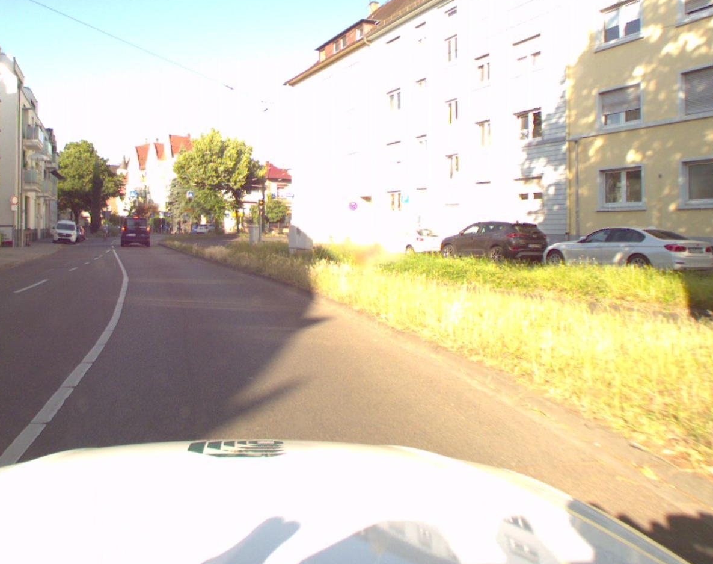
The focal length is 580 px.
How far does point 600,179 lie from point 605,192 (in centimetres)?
52

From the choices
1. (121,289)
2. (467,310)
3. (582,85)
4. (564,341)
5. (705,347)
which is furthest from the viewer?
(582,85)

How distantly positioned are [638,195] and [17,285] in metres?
21.7

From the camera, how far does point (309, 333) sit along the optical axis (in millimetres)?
8040

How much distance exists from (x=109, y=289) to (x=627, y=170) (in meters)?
19.3

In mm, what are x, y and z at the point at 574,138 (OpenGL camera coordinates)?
(8098, 5592, -24679)

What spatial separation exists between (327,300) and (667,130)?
1657cm

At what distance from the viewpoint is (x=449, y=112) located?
3212 cm

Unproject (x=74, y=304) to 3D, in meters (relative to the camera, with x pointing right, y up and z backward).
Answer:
(-5.55, -0.49, -10.68)

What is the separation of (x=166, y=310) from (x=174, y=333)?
2.16 meters

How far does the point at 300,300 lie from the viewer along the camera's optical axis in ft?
36.9

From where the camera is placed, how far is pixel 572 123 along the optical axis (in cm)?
2531

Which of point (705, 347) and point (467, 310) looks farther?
point (467, 310)

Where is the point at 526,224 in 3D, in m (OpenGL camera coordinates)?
(5.78, 2.16, -22.84)

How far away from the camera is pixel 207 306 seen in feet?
34.3

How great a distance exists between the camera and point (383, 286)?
11.2m

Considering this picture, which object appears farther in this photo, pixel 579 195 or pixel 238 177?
pixel 238 177

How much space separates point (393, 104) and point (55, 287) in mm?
27064

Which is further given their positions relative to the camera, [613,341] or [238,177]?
[238,177]

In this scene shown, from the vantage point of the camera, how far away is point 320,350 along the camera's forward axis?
23.2 feet

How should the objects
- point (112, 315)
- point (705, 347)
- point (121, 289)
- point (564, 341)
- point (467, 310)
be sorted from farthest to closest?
point (121, 289) > point (112, 315) > point (467, 310) > point (564, 341) > point (705, 347)

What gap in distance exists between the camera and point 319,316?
367 inches

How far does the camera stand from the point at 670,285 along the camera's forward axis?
39.3ft
